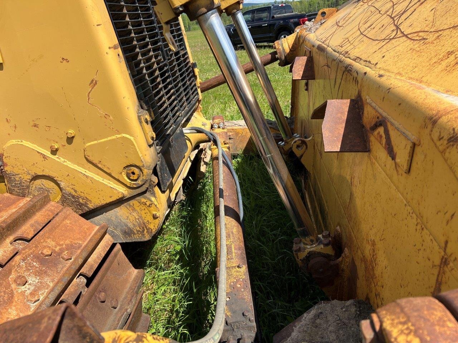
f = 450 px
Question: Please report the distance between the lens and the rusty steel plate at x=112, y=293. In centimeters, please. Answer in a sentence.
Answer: The rusty steel plate at x=112, y=293 is at a depth of 167 centimeters.

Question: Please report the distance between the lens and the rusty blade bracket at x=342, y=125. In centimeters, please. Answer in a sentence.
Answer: The rusty blade bracket at x=342, y=125 is at a depth of 146 centimeters.

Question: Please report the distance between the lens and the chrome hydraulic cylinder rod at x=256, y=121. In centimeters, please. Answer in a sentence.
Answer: The chrome hydraulic cylinder rod at x=256, y=121 is at a depth of 169 centimeters.

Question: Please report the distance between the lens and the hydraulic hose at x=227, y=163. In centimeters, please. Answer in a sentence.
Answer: The hydraulic hose at x=227, y=163 is at a depth of 245 centimeters.

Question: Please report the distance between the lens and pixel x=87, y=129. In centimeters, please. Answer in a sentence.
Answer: Pixel x=87, y=129 is at a depth of 173 centimeters.

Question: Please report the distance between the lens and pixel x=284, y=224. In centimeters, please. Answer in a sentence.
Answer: Pixel x=284, y=224 is at a depth of 270 centimeters.

